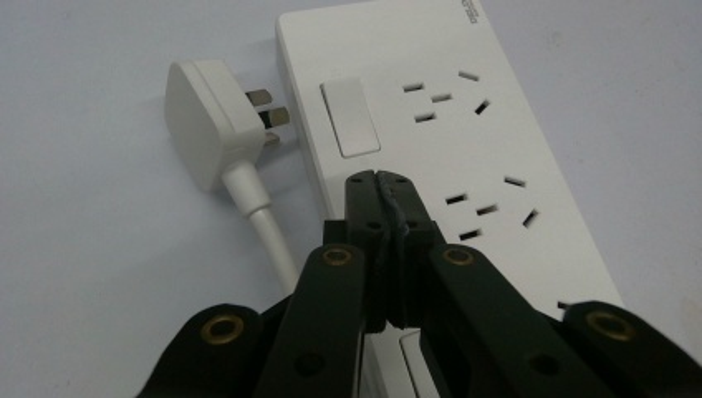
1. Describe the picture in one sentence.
A black robot gripper is held over a white power strip with switches and sockets, with a white three-pin plug lying beside it on a pale surface.
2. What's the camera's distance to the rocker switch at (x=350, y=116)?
0.124 meters
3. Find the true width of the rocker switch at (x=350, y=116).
0.013 meters
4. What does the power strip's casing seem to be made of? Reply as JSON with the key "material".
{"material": "plastic"}
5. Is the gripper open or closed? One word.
Closed
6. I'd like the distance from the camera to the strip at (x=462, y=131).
0.128 meters
